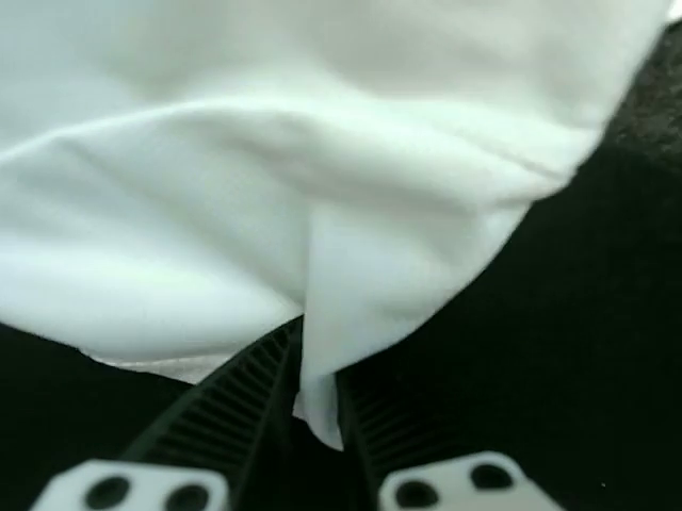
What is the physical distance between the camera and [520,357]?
0.140 metres

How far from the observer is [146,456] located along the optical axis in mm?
99

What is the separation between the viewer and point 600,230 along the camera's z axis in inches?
4.83

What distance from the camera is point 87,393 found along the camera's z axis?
0.517ft

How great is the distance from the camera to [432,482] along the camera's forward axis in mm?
89

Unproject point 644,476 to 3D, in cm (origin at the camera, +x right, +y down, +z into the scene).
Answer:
(10.0, 7.4, 15.6)

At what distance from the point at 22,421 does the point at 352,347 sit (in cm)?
11.6

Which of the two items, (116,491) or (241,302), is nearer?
(116,491)

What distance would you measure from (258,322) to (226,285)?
1.5 cm

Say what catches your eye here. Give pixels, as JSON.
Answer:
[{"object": "white cloth", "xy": [268, 192]}]

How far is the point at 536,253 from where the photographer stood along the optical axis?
0.126 m

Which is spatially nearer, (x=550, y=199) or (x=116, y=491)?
(x=116, y=491)

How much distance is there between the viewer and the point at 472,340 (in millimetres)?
138

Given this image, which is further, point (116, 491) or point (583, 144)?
point (583, 144)

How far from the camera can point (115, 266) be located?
0.149 metres

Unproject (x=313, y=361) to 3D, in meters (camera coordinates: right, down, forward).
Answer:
(-0.007, 0.034, 0.144)

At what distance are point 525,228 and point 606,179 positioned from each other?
0.071 ft

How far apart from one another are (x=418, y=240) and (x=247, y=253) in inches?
1.99
